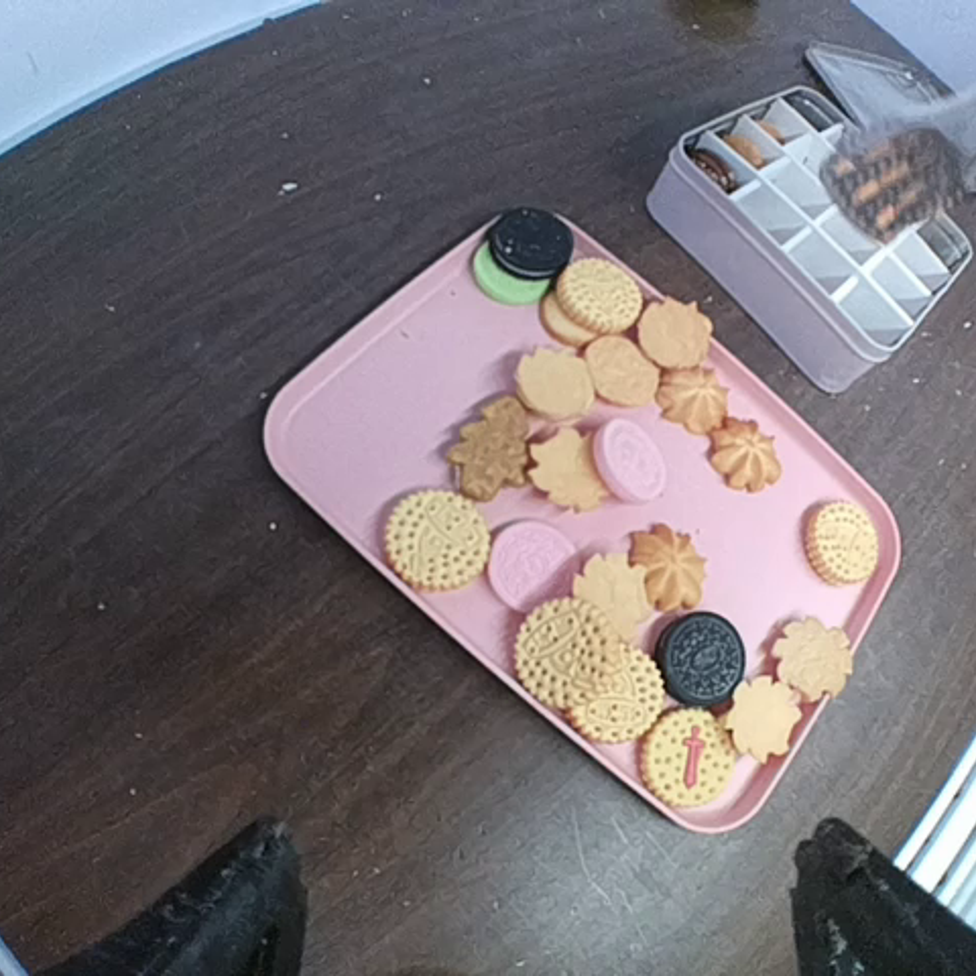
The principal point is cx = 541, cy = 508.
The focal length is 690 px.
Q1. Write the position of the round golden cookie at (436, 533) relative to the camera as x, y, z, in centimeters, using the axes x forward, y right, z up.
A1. (30.6, -4.8, -1.1)

